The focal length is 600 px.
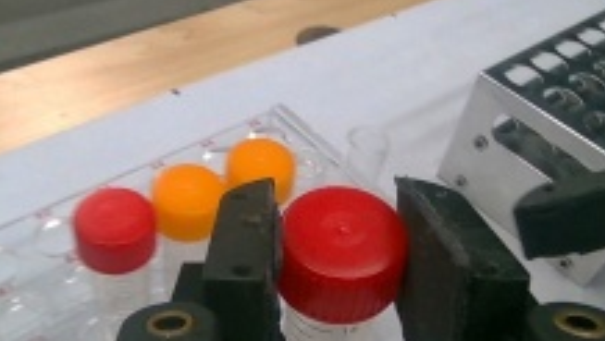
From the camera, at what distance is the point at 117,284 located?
15.2 cm

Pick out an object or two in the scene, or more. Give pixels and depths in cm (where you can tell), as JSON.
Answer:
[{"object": "clear rack", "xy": [31, 334]}, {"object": "red cap", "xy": [342, 253], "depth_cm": 10.1}]

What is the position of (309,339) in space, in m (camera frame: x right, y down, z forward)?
(0.001, 0.033, 0.114)

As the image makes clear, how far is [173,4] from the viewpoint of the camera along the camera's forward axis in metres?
1.853

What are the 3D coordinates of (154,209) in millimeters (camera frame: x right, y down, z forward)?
(-38, 10, 153)

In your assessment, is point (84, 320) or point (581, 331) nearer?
point (581, 331)

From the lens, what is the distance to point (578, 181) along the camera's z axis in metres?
0.177

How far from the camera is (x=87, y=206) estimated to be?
148 mm

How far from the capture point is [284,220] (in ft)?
0.372

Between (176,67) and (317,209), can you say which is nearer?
(317,209)

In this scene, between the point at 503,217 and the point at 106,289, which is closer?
the point at 106,289

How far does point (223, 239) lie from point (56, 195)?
25.8cm

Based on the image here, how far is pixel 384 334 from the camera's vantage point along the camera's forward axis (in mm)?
281

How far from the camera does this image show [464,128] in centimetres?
33.5

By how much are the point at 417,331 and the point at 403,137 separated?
0.977 feet

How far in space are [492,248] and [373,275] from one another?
21 millimetres

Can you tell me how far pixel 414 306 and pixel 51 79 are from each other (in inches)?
15.24

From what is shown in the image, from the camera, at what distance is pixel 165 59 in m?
0.455
